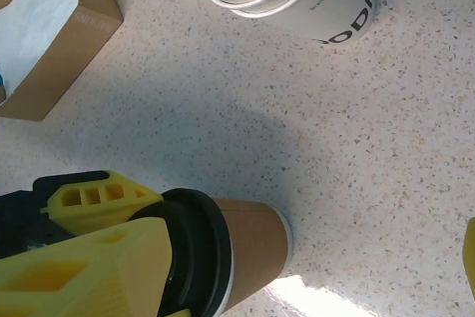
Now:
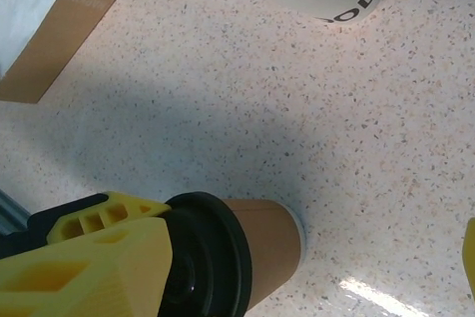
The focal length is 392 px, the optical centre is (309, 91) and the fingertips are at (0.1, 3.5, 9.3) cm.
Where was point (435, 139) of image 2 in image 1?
[423, 153]
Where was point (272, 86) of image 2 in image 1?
[271, 104]
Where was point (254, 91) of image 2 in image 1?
[253, 109]
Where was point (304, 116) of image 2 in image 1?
[300, 132]
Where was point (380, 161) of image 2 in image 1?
[372, 174]
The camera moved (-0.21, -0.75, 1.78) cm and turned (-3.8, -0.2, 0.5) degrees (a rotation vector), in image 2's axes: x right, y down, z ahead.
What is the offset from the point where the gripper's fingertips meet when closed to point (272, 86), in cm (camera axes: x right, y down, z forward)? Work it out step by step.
In image 1: (271, 104)
Lens distortion: small
With the camera's turn undone = (271, 104) rotated by (3.8, 0.2, -0.5) degrees = (272, 78)
Parallax in y = 78 − 86 = -8 px, too small to triangulate
Estimated depth ≈ 33.6 cm
Right of the camera = (x − centre x) × depth / focal length = (272 − 309) × 33.6 / 392 = -3.2 cm
Down from the camera = (y − centre y) × depth / focal length = (86 − 91) × 33.6 / 392 = -0.4 cm
Offset = (right, down, depth) − fingertips = (-3.2, -0.4, 33.6) − (0.1, 3.5, 9.3) = (-3.3, -3.9, 24.3) cm
Between the fingers? no
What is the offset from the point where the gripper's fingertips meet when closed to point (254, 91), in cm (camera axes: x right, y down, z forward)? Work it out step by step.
In image 1: (253, 109)
Lens distortion: small
With the camera's turn undone = (253, 109) rotated by (3.8, 0.2, -0.5) degrees = (254, 83)
Parallax in y = 83 − 91 = -8 px, too small to triangulate
Estimated depth ≈ 34.5 cm
Right of the camera = (x − centre x) × depth / focal length = (254 − 309) × 34.5 / 392 = -4.8 cm
Down from the camera = (y − centre y) × depth / focal length = (91 − 91) × 34.5 / 392 = 0.0 cm
Offset = (right, down, depth) − fingertips = (-4.8, 0.0, 34.5) − (0.1, 3.5, 9.3) = (-4.9, -3.5, 25.2) cm
Between the fingers? no
